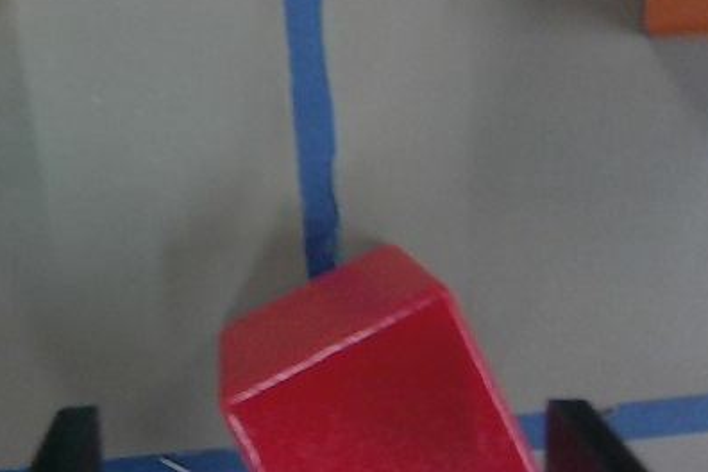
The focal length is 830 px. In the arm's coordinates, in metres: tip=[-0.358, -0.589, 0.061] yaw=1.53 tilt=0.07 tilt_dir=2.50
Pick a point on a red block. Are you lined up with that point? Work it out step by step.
Red block: pixel (378, 433)
Where the gripper would land: (312, 411)
Error right in the picture ≈ 0.013 m
Error up in the picture ≈ -0.005 m
Picture right, in the arm's axes = (cos(yaw), sin(yaw)) = (cos(1.53), sin(1.53)) = (0.041, 0.999)
Picture up, in the arm's axes = (-sin(yaw), cos(yaw)) = (-0.999, 0.041)
Move = error right × picture right + error up × picture up = 0.013 × (0.041, 0.999) + (-0.005) × (-0.999, 0.041) = (0.006, 0.013) m
New position = tip + move = (-0.358, -0.589) + (0.006, 0.013) = (-0.352, -0.576) m
Distance to move = √(0.006² + 0.013²) = 0.014 m
Lined up (within 0.02 m)? 0.014 < 0.02, so yes
